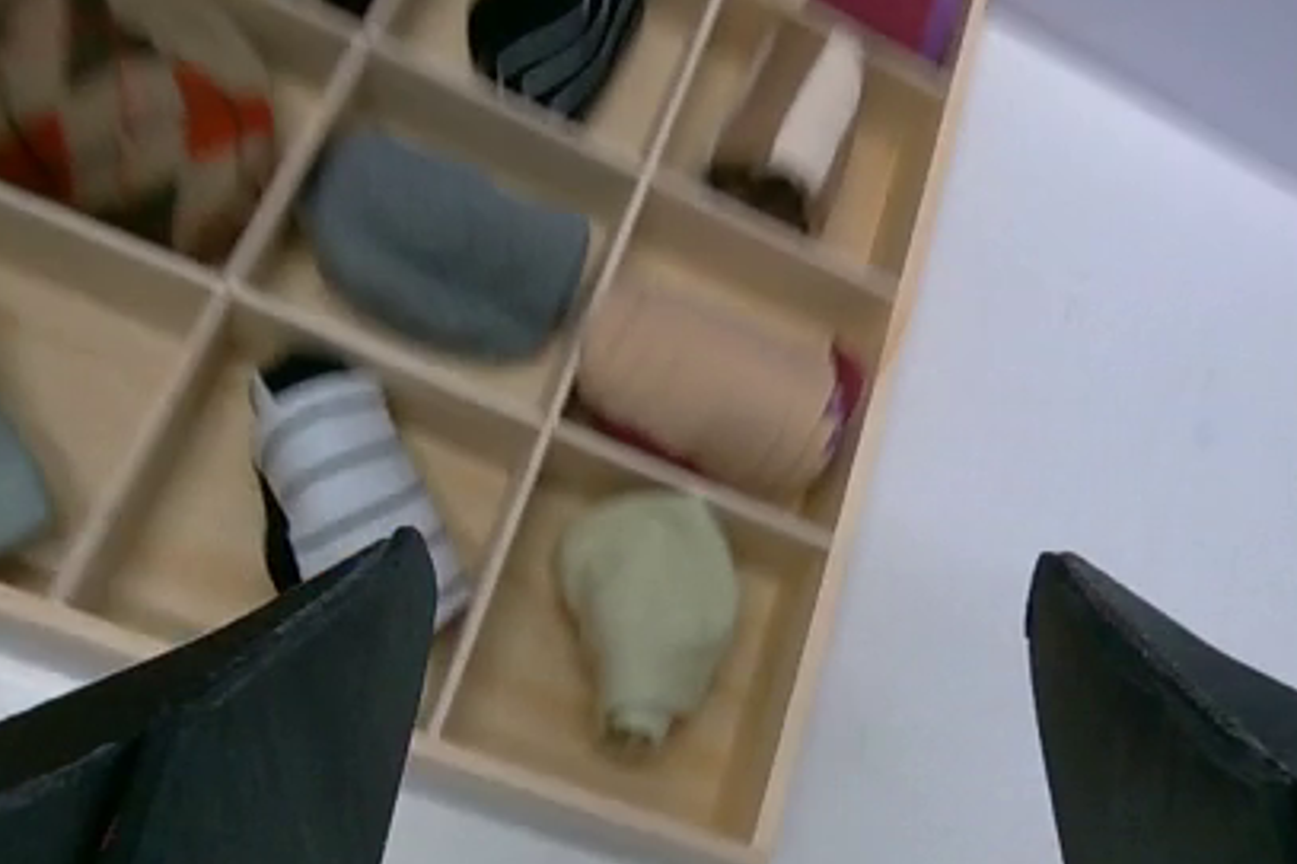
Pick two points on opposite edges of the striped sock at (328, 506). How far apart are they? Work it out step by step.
Physical size ≈ 5.1 cm
Endpoints: (266, 533), (418, 468)
Size in the image = sqrt((418 - 266)^2 + (533 - 468)^2) = 165 px
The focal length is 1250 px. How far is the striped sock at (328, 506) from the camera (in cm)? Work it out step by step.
Depth = focal length * physical size / size in the image = 1250 * 5.1 / 165 = 38.6 cm
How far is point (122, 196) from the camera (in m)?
0.39
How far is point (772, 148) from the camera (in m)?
0.48
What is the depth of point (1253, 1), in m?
0.59
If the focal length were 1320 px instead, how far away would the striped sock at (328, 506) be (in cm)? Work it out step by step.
Depth = focal length * physical size / size in the image = 1320 * 5.1 / 165 = 40.8 cm
